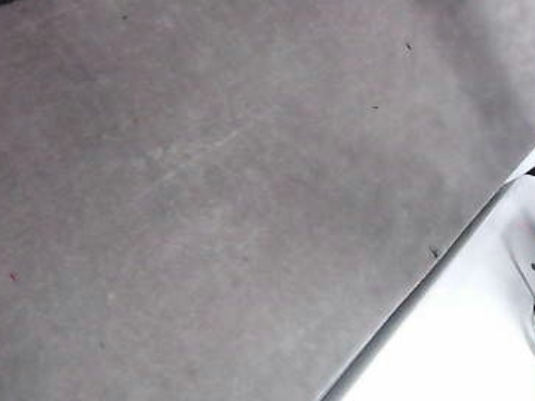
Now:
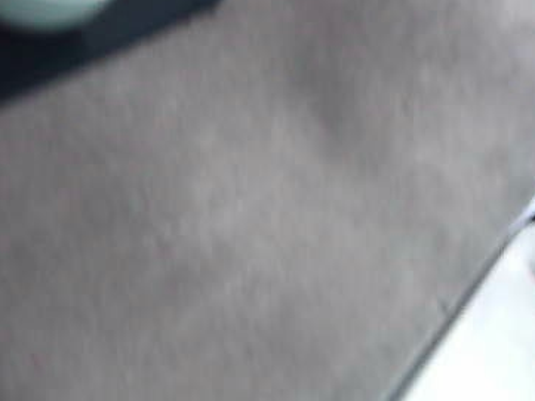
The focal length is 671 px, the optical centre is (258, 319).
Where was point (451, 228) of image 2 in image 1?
[446, 173]
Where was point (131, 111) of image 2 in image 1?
[123, 25]
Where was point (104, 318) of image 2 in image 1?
[87, 237]
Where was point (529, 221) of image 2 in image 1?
[525, 174]
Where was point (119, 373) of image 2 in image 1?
[101, 293]
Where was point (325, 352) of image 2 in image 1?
[312, 288]
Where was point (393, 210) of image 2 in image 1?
[389, 151]
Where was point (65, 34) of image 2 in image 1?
out of view
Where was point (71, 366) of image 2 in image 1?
[52, 282]
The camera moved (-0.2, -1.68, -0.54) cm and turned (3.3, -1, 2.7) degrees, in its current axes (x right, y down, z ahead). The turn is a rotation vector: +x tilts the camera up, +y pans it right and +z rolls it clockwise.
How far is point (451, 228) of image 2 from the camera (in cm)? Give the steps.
Same point in image 1: (446, 173)
Lens distortion: small
With the camera's turn undone = (446, 173) rotated by (-3.3, 1, -2.7) degrees = (450, 204)
Parallax in y = 204 - 228 = -24 px
Pixels from centre = 204 - 319 = -115 px
Depth = (focal length * move down - pixels from centre * move ahead) / parallax = (671 * (-1.68) - (-115) * (-0.54)) / (-24) = (-1127.28 - 62.1) / (-24) = -1189.38 / (-24) = 49.6 cm
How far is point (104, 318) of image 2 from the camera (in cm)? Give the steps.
Same point in image 1: (87, 237)
Lens distortion: small
With the camera's turn undone = (87, 237) rotated by (-3.3, 1, -2.7) degrees = (98, 284)
Parallax in y = 284 - 318 = -34 px
Pixels from centre = 284 - 319 = -35 px
Depth = (focal length * move down - pixels from centre * move ahead) / parallax = (671 * (-1.68) - (-35) * (-0.54)) / (-34) = (-1127.28 - 18.9) / (-34) = -1146.18 / (-34) = 33.7 cm
